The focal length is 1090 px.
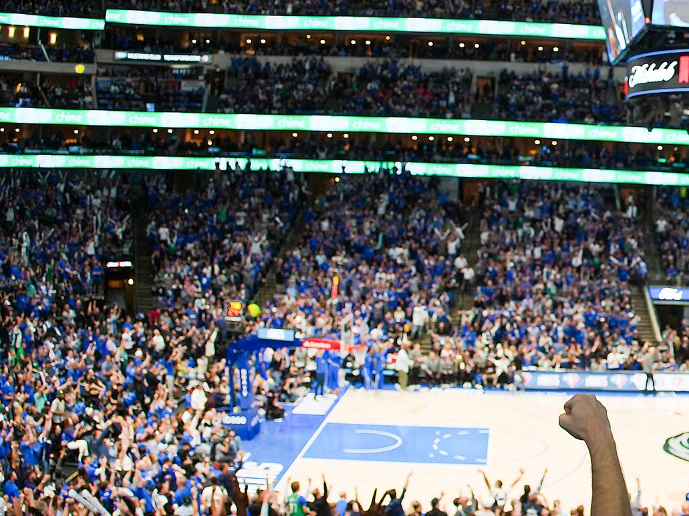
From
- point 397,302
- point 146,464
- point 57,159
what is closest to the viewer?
point 146,464

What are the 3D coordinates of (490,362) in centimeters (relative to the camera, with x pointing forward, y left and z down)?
(3206, -438, 309)

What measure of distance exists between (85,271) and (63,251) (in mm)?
1087

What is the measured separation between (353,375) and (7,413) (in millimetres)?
11672

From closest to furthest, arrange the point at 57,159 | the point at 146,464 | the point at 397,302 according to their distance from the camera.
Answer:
1. the point at 146,464
2. the point at 397,302
3. the point at 57,159

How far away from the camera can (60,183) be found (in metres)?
43.1

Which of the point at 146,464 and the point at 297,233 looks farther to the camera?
the point at 297,233

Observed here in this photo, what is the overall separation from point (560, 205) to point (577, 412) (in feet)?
133

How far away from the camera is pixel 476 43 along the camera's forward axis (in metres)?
46.9

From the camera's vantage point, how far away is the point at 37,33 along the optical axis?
46909 mm

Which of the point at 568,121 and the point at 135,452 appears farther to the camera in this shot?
the point at 568,121

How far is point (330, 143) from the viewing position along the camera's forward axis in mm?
44220

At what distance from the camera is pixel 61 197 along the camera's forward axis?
41.1 m

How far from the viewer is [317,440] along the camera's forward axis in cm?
2519

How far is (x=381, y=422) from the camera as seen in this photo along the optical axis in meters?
27.1

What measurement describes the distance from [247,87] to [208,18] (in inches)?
127

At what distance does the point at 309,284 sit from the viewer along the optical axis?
36.0m

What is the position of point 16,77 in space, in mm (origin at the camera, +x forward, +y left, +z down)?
(46212, 13023, -7320)

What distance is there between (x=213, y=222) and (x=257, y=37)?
12186mm

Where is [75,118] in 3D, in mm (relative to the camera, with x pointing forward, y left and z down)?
(43381, 10087, -5337)

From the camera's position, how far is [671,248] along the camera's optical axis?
129 ft

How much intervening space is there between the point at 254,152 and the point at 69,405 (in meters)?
22.1

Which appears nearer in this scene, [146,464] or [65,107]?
[146,464]
